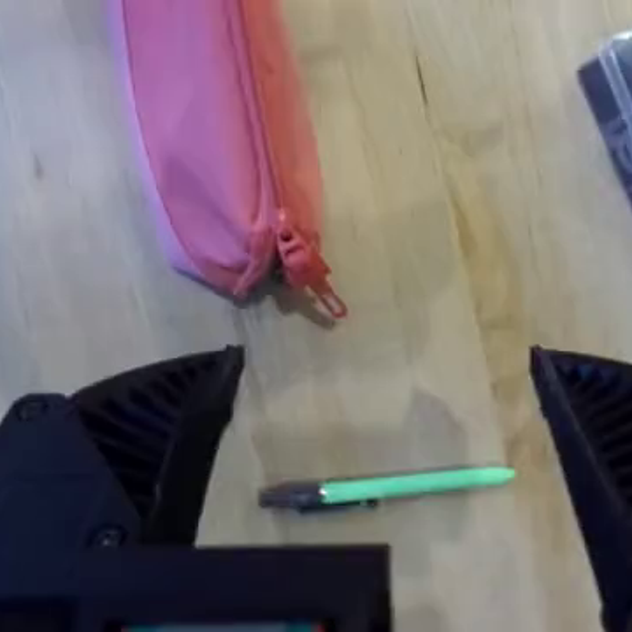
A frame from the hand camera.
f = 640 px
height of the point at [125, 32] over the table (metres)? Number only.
0.037
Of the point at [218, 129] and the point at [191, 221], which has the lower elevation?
point at [191, 221]
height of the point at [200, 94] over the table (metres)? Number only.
0.078
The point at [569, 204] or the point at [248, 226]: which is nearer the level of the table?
point at [569, 204]
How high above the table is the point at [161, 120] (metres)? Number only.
0.051
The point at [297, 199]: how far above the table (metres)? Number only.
0.078
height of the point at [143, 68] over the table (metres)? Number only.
0.045
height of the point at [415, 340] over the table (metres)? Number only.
0.000
